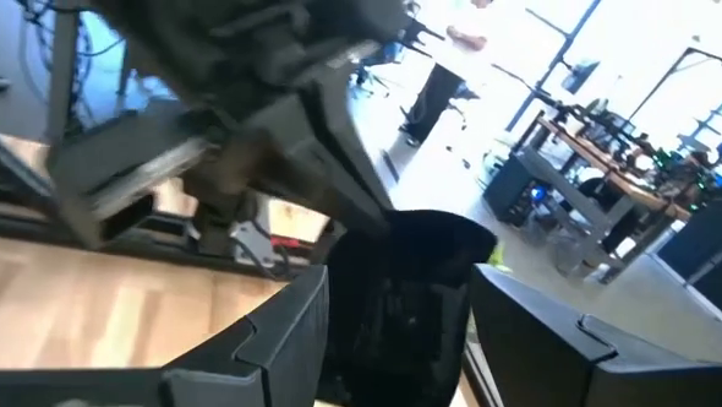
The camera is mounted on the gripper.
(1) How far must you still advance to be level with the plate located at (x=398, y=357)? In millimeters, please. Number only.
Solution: 45
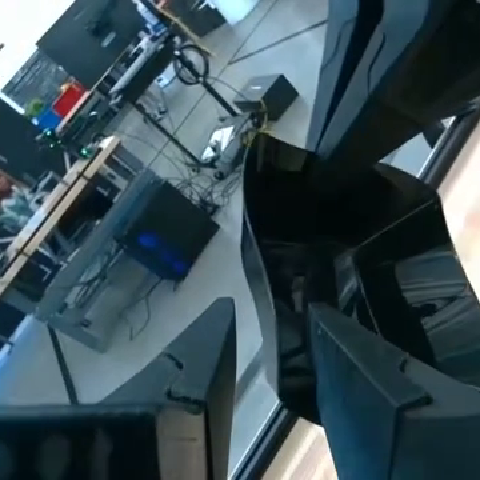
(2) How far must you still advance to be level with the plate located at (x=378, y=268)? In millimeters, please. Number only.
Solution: 45
